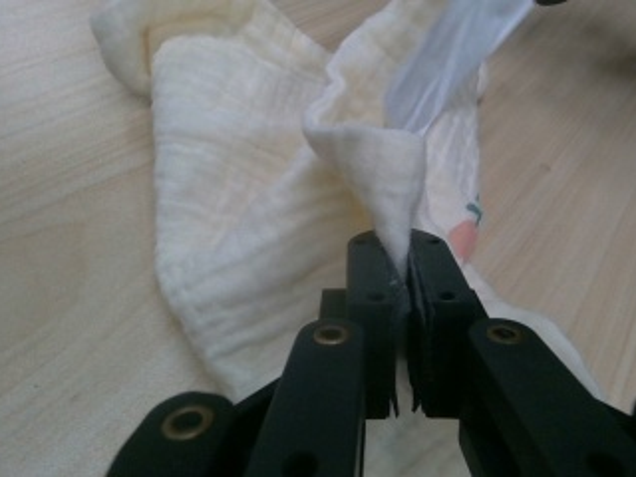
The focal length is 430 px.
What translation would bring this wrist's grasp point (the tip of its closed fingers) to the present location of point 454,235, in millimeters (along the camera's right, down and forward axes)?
(32, -8, 48)

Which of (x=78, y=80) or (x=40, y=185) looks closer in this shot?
(x=40, y=185)

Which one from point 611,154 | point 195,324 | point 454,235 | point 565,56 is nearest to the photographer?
point 195,324

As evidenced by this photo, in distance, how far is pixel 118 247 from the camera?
0.452ft

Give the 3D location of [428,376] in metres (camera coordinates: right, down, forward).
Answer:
(0.020, 0.025, 0.076)

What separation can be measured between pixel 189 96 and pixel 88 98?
38 millimetres

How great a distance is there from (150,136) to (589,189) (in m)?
0.197

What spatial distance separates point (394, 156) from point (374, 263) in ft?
0.099

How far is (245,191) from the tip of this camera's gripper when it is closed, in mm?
58

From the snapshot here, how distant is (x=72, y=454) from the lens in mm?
108

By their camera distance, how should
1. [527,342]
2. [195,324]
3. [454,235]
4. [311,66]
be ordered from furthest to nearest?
[311,66], [454,235], [195,324], [527,342]

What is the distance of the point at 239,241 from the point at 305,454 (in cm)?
8.0

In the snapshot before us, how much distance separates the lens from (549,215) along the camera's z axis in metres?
0.184

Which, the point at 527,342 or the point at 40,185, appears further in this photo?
the point at 40,185

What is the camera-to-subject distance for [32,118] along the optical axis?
156 millimetres

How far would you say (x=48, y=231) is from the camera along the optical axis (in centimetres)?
13.6

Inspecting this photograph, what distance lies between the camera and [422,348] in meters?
0.078

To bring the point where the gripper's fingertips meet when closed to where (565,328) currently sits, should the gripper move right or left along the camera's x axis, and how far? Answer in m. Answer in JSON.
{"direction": "right", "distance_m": 0.074}

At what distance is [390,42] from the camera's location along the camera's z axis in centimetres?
15.7

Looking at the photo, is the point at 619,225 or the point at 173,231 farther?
the point at 619,225

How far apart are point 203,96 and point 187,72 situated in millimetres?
12

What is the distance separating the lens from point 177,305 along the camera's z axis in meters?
0.113

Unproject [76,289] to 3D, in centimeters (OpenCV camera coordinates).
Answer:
(-6.9, 1.5, 12.9)

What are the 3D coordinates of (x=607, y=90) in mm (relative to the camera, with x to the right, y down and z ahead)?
(180, -92, 253)

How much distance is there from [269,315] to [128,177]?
3.05 inches

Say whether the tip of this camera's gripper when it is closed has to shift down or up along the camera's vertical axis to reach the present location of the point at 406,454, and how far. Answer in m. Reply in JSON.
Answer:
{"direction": "down", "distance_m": 0.056}

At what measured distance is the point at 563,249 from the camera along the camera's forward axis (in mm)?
176
